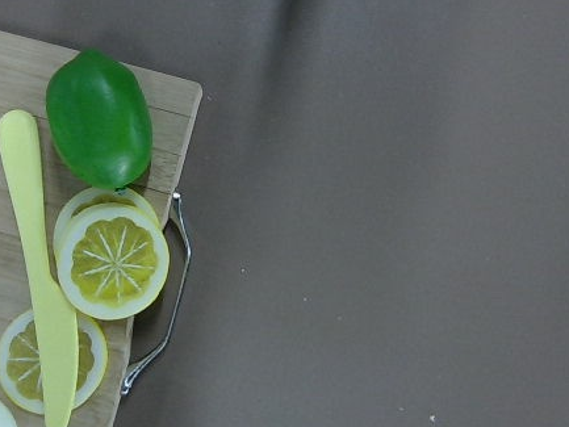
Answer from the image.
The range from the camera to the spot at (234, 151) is 35.4 cm.
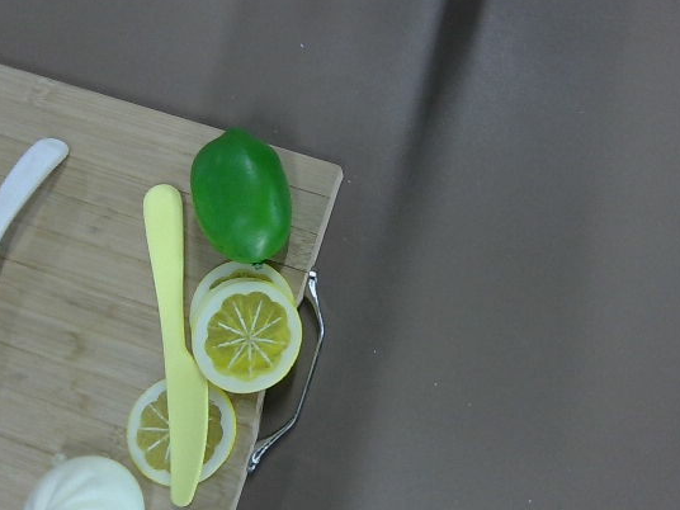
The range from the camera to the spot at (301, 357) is 34.3 cm.
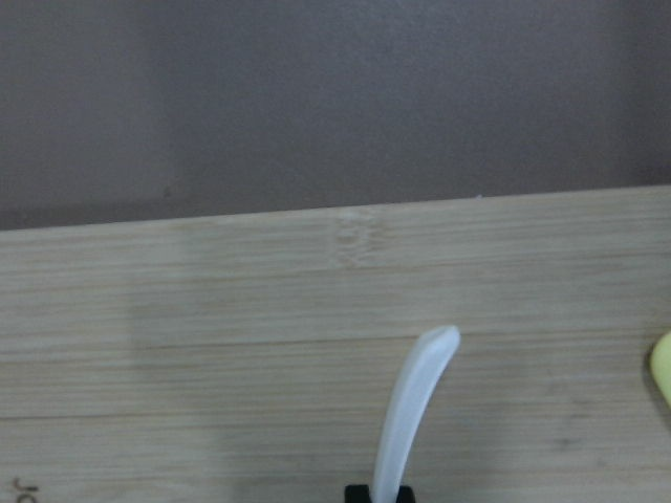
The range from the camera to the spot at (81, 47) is 17.0 cm.
